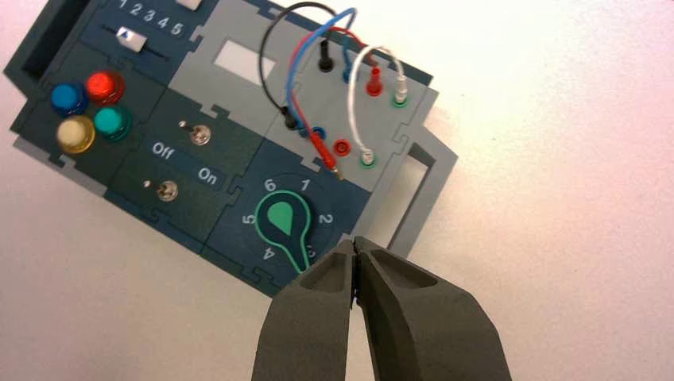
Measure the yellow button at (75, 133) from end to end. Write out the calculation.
Physical size ≈ 3.1 cm
Opposite edges: (75, 116), (75, 152)
Size in the image = 152 − 116 = 36 px
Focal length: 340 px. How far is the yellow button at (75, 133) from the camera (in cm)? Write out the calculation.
Distance from the camera = focal length × physical size ÷ size in the image = 340 × 3.1 ÷ 36 = 29.3 cm
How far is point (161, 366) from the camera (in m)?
0.35
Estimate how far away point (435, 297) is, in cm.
6.9
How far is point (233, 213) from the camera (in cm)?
27.0
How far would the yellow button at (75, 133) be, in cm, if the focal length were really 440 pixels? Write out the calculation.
Distance from the camera = focal length × physical size ÷ size in the image = 440 × 3.1 ÷ 36 = 37.9 cm
